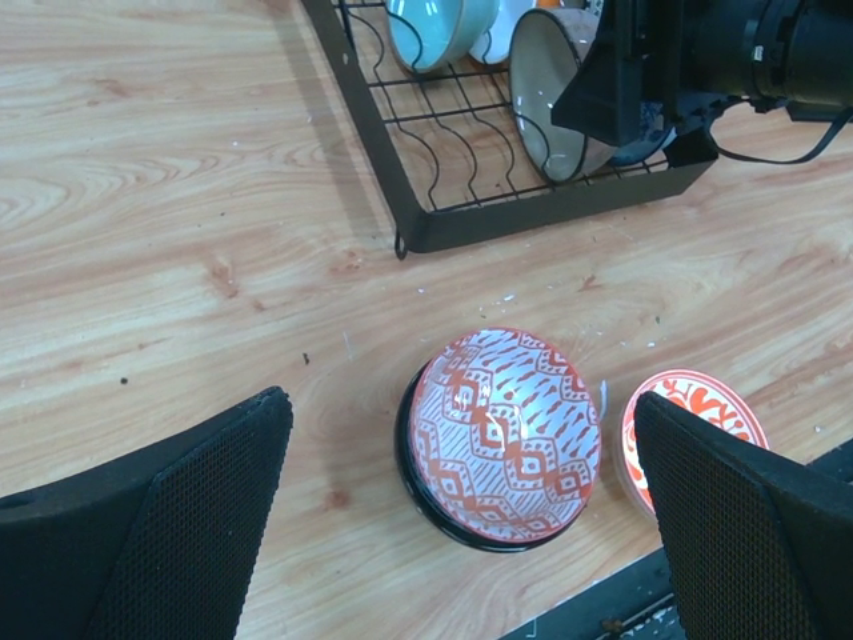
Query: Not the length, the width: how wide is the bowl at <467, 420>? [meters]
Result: 0.117 m
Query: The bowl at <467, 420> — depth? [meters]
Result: Roughly 0.323 m.
